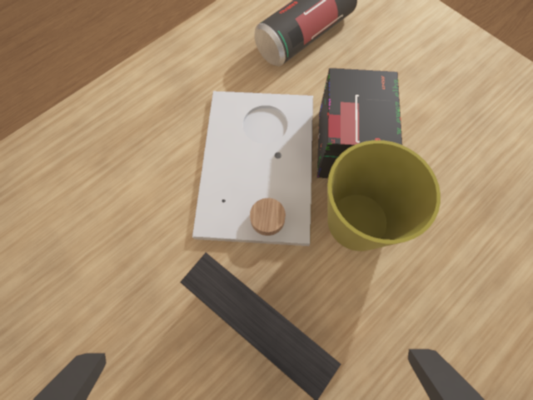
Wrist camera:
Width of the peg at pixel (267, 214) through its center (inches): 1.4 in
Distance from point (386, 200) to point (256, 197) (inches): 5.3 in
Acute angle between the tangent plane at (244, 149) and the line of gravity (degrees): 90 deg
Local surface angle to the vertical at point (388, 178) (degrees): 9 deg
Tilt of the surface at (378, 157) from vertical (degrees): 9 deg
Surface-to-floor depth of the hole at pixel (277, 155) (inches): 0.3 in
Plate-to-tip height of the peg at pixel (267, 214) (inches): 0.6 in
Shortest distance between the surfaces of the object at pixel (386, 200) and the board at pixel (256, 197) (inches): 0.7 in
